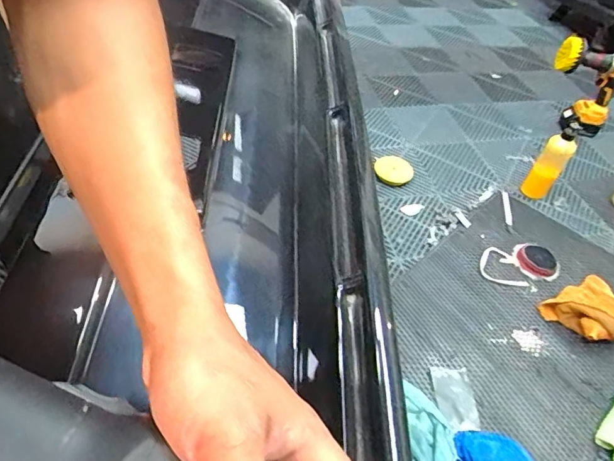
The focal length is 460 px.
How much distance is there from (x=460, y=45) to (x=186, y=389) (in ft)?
6.312

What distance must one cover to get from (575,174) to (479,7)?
111.6 centimetres

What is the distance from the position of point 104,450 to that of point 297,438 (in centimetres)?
8.1

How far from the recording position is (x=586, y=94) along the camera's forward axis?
1504mm

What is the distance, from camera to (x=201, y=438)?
0.594 feet

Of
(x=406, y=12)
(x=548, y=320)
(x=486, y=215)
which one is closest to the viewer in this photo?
(x=548, y=320)

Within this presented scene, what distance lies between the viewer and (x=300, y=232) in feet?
1.659

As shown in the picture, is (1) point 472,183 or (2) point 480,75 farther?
(2) point 480,75

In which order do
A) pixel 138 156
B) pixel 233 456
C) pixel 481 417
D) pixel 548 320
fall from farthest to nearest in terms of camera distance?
pixel 548 320 > pixel 481 417 > pixel 138 156 > pixel 233 456

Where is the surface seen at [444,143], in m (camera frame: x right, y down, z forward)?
(0.418, -0.266, 1.430)

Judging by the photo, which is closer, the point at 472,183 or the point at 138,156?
the point at 138,156

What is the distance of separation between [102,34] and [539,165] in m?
1.300

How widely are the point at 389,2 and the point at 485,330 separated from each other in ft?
6.246

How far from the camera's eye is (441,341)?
0.901 m

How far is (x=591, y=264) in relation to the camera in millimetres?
1123

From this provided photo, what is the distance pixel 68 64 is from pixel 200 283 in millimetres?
132

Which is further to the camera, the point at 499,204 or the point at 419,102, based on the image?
the point at 419,102

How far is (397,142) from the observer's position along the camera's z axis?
134.5cm

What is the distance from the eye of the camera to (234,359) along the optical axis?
209mm

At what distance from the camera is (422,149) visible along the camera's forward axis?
4.382 feet

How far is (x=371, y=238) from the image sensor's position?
0.409 meters

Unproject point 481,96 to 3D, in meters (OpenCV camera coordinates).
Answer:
(0.597, -0.459, 1.610)

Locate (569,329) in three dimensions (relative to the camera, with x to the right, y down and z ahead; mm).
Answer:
(519, 196, 937)
